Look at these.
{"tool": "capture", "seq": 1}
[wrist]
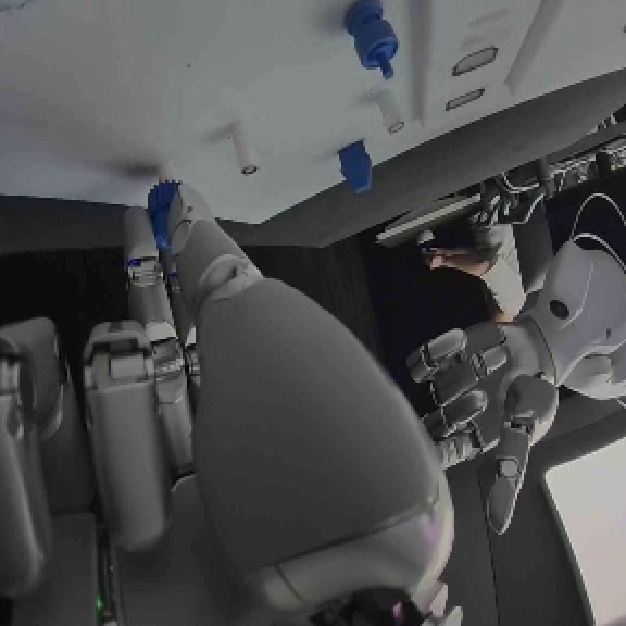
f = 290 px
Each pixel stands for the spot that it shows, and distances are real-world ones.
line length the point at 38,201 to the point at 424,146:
11.6 inches.
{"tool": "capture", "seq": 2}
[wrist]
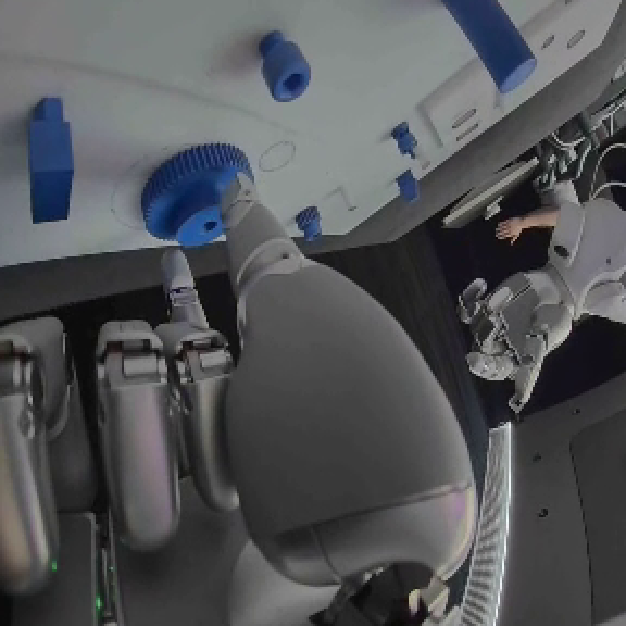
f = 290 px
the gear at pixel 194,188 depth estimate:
4.5 inches.
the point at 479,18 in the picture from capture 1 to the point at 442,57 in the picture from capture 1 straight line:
0.9 inches.
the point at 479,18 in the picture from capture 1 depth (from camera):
3.2 inches.
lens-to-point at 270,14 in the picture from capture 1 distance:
2.7 inches.
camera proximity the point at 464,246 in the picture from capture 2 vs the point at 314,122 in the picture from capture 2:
The point at 314,122 in the picture from capture 2.
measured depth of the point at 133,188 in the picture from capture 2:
4.3 inches.
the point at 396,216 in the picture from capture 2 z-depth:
19.8 inches.
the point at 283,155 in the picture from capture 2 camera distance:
6.1 inches.
